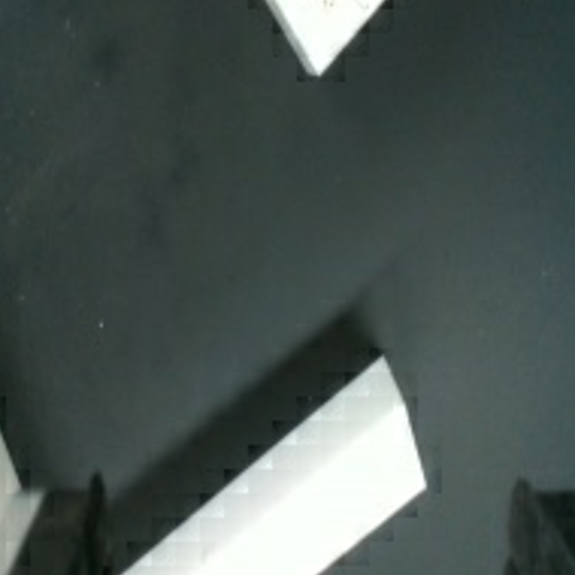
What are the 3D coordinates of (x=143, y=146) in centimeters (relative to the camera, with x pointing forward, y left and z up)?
(18.4, 5.6, 3.1)

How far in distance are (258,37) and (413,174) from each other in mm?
68

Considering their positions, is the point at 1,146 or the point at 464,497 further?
the point at 464,497

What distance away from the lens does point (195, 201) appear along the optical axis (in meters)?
0.189

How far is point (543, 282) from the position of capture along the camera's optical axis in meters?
0.203

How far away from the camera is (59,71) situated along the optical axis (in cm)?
17.8

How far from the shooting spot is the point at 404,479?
0.586 ft

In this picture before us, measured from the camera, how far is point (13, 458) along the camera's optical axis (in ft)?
0.653

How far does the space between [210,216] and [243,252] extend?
0.016 meters

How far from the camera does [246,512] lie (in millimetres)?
185

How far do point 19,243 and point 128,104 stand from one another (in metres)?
0.054

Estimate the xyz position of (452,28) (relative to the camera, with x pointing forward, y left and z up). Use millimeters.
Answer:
(186, -64, 56)

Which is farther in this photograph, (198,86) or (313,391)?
(313,391)

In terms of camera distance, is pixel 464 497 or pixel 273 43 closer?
pixel 273 43

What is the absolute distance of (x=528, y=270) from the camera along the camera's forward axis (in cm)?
20.2

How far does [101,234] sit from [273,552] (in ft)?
0.317

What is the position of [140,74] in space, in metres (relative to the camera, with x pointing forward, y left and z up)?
(0.180, 0.056, 0.046)

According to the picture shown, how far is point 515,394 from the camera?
0.689ft

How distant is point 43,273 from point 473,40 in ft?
0.579

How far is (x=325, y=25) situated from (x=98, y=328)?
114 millimetres

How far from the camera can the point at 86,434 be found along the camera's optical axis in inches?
7.86
